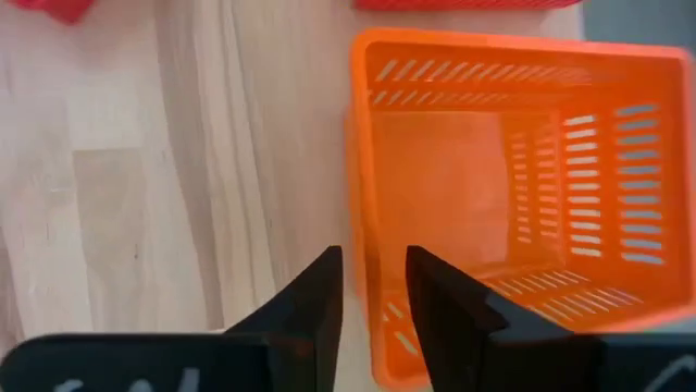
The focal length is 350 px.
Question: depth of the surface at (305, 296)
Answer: 7.1 centimeters

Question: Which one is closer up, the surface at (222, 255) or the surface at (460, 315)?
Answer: the surface at (460, 315)

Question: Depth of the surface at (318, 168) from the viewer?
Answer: 16.4 centimeters

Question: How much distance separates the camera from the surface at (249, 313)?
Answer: 29.9 centimeters

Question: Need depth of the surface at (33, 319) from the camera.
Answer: 25.2 centimeters

